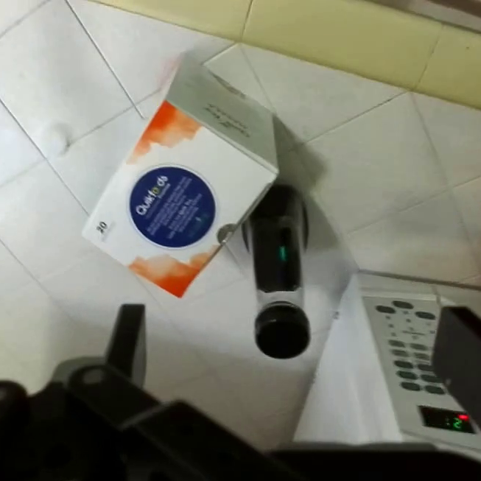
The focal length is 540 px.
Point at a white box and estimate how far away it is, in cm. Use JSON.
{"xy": [197, 174], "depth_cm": 38.5}
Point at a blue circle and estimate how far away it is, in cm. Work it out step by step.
Position in the image: (170, 196)
Edge pixels: (136, 183), (208, 231)
Span in pixels = √((208 - 136)² + (231 - 183)²) = 87 px
Actual span ≈ 6.4 cm
Distance = focal length × actual span / span in pixels = 540 × 6.4 / 87 = 39.7 cm
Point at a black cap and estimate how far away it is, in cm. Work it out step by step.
Position in the image: (281, 325)
Edge pixels: (282, 303), (282, 358)
Span in pixels = 358 - 303 = 55 px
Actual span ≈ 4.0 cm
Distance = focal length × actual span / span in pixels = 540 × 4.0 / 55 = 39.3 cm
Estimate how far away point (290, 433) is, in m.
0.731
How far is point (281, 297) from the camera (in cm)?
41.2
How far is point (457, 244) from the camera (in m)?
0.543
